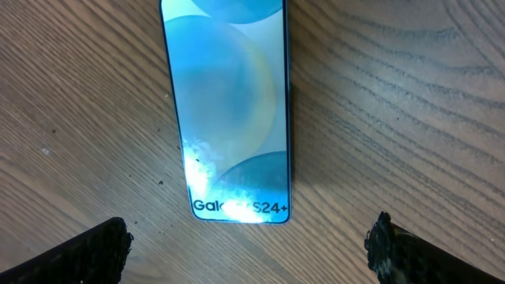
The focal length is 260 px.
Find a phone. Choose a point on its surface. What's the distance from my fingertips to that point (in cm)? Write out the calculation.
Where the fingertips would meet: at (250, 233), depth ≈ 9.5 cm
Phone: at (226, 44), depth ≈ 15.0 cm
Ahead = object depth - fingertip depth = 15.0 - 9.5 = 5.5 cm
Right of the fingertips ≈ -1.5 cm
Down from the fingertips ≈ -9.1 cm
Straight-line distance = √(ahead² + right² + down²) = √(5.5² + (-1.5)² + (-9.1)²) = 10.7 cm
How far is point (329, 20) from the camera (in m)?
0.148
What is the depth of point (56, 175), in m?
0.214
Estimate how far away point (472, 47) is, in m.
0.142
